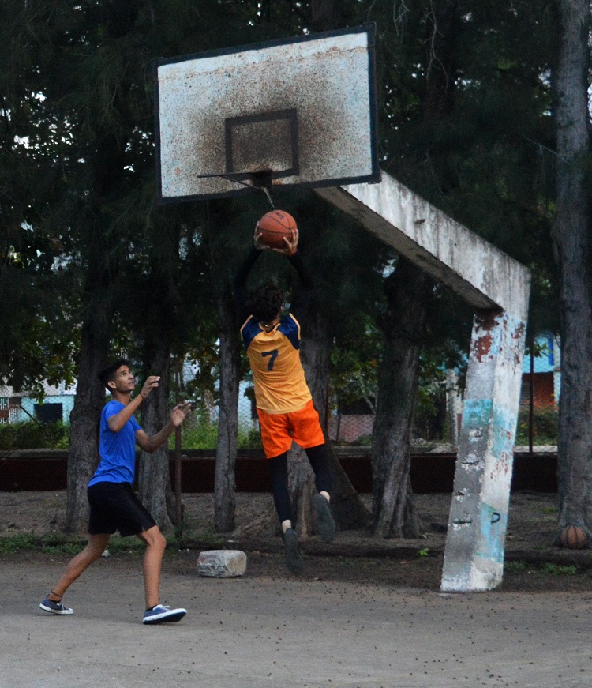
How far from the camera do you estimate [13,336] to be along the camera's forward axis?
47.1 ft

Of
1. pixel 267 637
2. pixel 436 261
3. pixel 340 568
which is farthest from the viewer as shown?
pixel 340 568

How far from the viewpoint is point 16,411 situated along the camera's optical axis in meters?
29.5

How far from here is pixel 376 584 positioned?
10328mm

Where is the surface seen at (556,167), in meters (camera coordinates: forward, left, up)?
(12.00, -2.72, 1.85)

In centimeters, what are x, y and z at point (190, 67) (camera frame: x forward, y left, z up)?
(880, 81, 212)

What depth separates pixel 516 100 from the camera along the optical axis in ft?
41.1

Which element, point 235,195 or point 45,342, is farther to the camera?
point 45,342

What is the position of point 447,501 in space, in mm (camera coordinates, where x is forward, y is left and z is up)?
(18062, -2389, -2482)

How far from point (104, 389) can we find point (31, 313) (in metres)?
1.48

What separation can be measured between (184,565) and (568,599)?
13.9 ft

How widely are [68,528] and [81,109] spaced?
5226 millimetres

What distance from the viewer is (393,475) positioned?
549 inches

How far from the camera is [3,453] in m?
21.9

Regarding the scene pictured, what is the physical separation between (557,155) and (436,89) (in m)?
2.20

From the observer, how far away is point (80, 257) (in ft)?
46.9

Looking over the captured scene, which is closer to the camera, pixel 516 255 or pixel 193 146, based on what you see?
pixel 193 146

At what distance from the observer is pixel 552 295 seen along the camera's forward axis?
13.1 metres

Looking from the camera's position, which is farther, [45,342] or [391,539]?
[45,342]

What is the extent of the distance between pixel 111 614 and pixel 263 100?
4004 millimetres

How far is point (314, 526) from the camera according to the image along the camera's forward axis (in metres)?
13.7

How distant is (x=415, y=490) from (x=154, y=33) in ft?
30.2

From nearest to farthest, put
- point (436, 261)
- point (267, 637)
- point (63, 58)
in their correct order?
point (267, 637) < point (436, 261) < point (63, 58)
